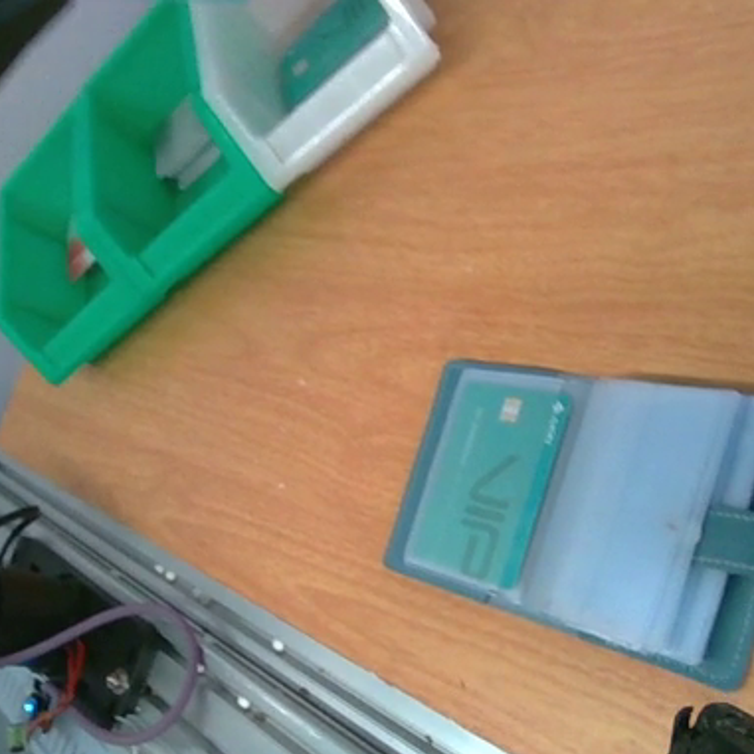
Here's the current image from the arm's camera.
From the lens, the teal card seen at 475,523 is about 336 millimetres away.
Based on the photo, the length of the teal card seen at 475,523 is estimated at 88 millimetres.
